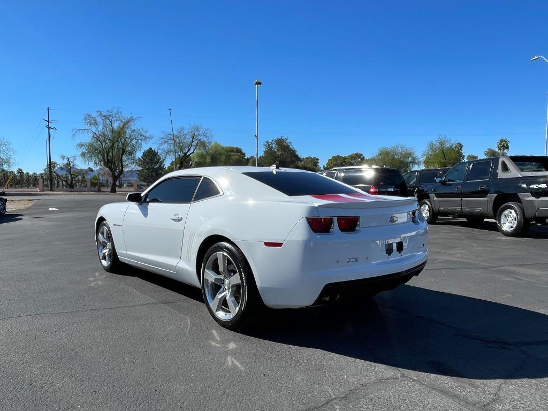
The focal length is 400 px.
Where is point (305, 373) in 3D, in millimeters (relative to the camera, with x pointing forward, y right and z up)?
(2885, 230, -1216)

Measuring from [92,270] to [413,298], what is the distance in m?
4.65

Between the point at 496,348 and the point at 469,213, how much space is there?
834cm

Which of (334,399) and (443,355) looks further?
(443,355)

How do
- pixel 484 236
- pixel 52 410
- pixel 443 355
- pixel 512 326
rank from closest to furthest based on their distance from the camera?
pixel 52 410, pixel 443 355, pixel 512 326, pixel 484 236

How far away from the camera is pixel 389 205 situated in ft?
11.8

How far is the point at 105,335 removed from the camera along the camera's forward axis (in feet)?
11.7

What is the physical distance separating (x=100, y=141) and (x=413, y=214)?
60374 millimetres

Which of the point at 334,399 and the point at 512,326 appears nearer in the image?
the point at 334,399

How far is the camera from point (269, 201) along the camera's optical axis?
3498 millimetres

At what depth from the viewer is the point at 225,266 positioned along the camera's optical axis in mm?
3709

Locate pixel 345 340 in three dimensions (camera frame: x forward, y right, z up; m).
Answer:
(3.47, 0.62, -1.17)

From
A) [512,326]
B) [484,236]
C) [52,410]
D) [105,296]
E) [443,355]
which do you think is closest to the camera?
[52,410]

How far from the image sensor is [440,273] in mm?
5832

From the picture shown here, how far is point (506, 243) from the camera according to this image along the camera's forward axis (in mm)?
8742

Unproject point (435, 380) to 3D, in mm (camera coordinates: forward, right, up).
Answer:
(2766, 1118, -1214)

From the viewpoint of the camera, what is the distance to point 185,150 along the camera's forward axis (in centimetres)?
6612

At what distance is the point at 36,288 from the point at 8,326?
1.39 metres

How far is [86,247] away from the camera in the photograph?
8.36 meters

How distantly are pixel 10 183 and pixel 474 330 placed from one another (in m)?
76.2

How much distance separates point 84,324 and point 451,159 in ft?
241

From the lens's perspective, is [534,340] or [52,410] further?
[534,340]

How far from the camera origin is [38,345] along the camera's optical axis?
336 centimetres
